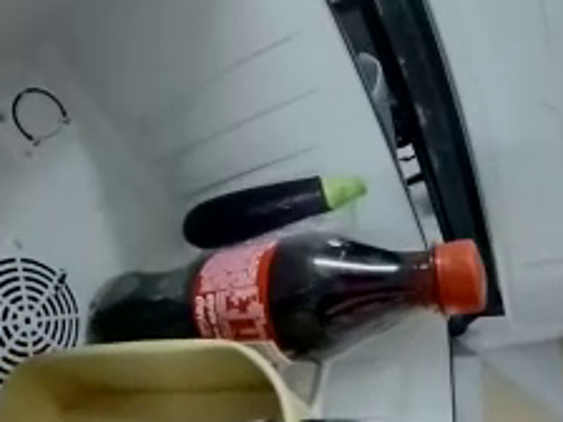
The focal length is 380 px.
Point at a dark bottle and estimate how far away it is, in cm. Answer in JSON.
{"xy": [302, 295], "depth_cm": 15.6}
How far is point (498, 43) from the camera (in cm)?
20.3
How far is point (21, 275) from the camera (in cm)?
21.3
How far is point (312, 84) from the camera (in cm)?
25.4
